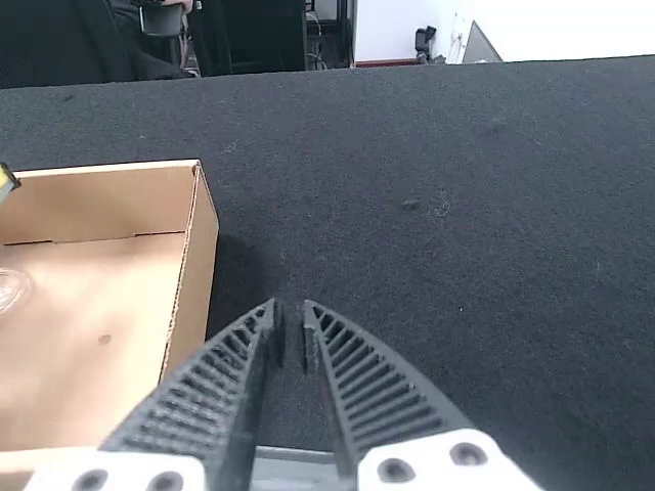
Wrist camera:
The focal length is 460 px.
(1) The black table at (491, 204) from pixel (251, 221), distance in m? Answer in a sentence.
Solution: A string stretched from the black table at (491, 204) to pixel (251, 221) would measure 0.140 m.
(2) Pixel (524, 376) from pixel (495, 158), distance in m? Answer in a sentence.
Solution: A string stretched from pixel (524, 376) to pixel (495, 158) would measure 0.145 m.
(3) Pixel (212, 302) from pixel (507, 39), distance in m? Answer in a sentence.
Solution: A string stretched from pixel (212, 302) to pixel (507, 39) would measure 0.655 m.
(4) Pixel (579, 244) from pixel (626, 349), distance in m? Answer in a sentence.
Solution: A string stretched from pixel (579, 244) to pixel (626, 349) would measure 0.060 m.
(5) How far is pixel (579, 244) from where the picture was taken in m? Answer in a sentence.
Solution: Along the camera's viewing axis, pixel (579, 244) is 0.250 m out.
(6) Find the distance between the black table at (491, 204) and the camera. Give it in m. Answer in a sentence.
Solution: The camera is separated from the black table at (491, 204) by 0.271 m.
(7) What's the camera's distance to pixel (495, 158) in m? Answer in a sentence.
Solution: The distance between the lens and pixel (495, 158) is 0.295 m.
